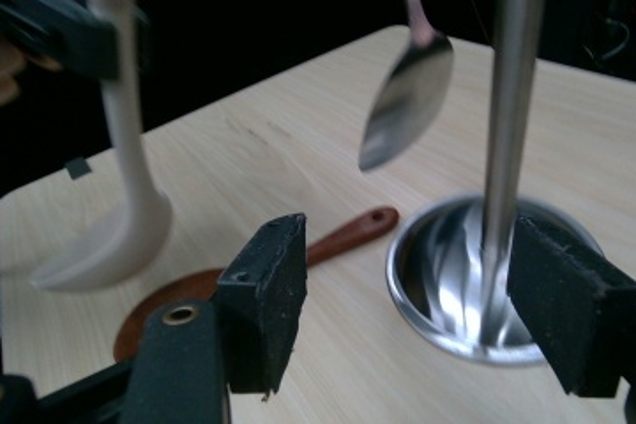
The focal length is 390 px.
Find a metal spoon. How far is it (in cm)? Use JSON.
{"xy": [407, 98], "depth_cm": 20.3}
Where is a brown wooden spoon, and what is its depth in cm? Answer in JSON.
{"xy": [350, 234], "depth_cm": 28.9}
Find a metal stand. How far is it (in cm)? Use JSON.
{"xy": [509, 106], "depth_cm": 18.0}
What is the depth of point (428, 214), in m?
0.302
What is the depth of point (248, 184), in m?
0.372
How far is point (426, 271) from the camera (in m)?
0.264
